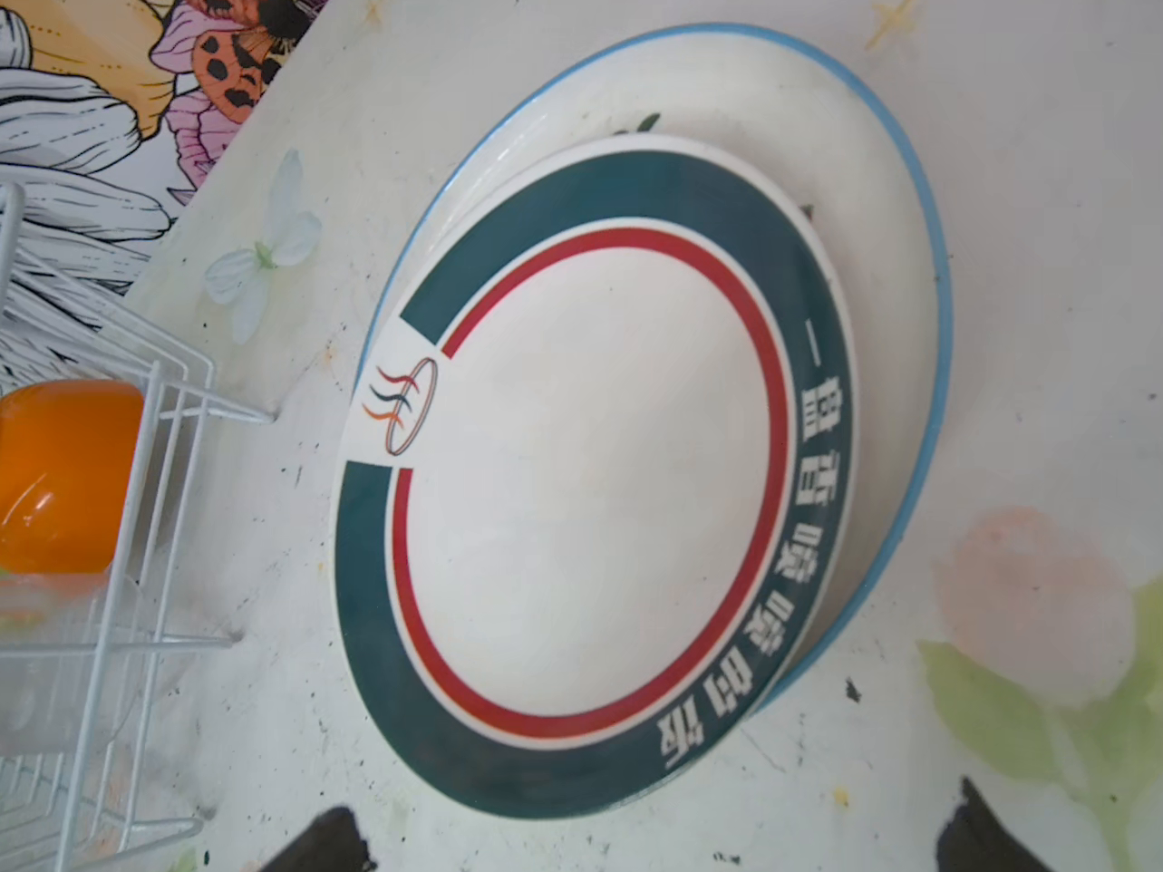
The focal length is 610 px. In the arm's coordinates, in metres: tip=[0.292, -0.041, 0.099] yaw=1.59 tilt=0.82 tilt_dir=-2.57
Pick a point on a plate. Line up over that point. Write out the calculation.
Plate: at (591, 504)
Going straight down, the gripper lands at: (802, 744)
Error right in the picture ≈ -0.051 m
Error up in the picture ≈ 0.064 m
Picture right, in the arm's axes = (cos(yaw), sin(yaw)) = (cos(1.59), sin(1.59)) = (-0.019, 1.000)
Picture up, in the arm's axes = (-sin(yaw), cos(yaw)) = (-1.000, -0.019)
Move = error right · picture right + error up · picture up = -0.051 · (-0.019, 1.000) + 0.064 · (-1.000, -0.019) = (-0.063, -0.052) m
Target = tip + move = (0.292, -0.041) + (-0.063, -0.052) = (0.229, -0.093) m
Length of the move = √((-0.063)² + (-0.052)²) = 0.082 m
Lined up before the move (within 0.02 m)? 0.082 ≥ 0.02, so no
